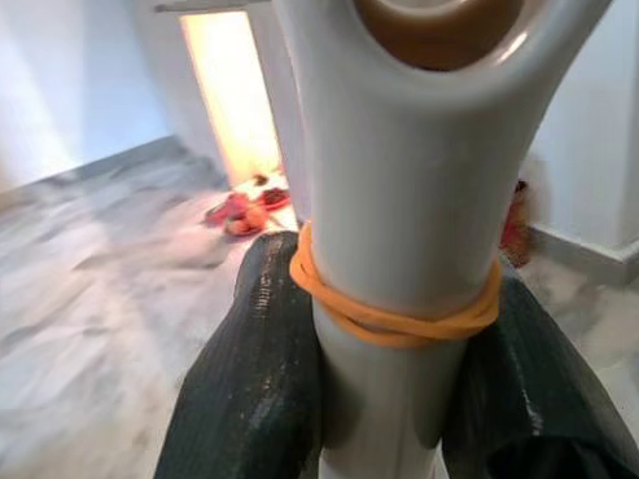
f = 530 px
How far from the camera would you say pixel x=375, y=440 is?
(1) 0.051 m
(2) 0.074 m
2
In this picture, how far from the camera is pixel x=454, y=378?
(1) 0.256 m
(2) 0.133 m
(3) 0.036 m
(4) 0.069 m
4
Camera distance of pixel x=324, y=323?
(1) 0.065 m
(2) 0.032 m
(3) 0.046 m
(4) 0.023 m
1
